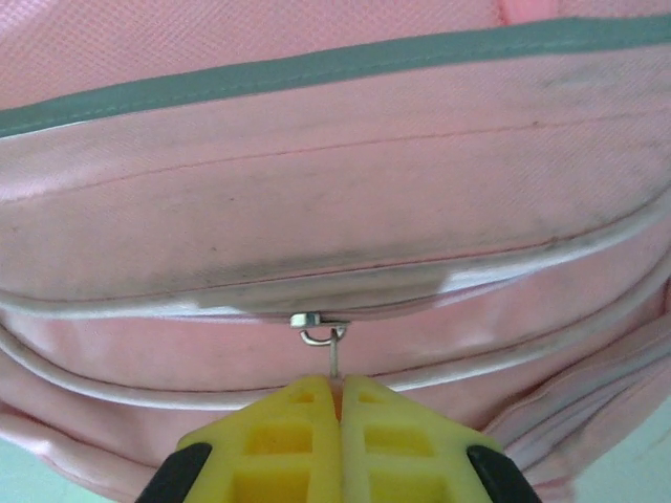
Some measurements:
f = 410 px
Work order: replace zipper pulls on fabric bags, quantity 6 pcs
- What is the direct line distance between the small silver slider @ (305, 320) and the surface at (302, 189)? Spell it out.
- Thirty-three millimetres.
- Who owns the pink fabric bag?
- Can't tell from the photo.
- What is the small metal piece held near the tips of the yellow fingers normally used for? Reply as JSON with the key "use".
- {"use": "opening and closing a zipper"}
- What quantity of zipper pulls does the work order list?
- 6 pcs
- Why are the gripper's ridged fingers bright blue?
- They aren't blue; they're yellow.
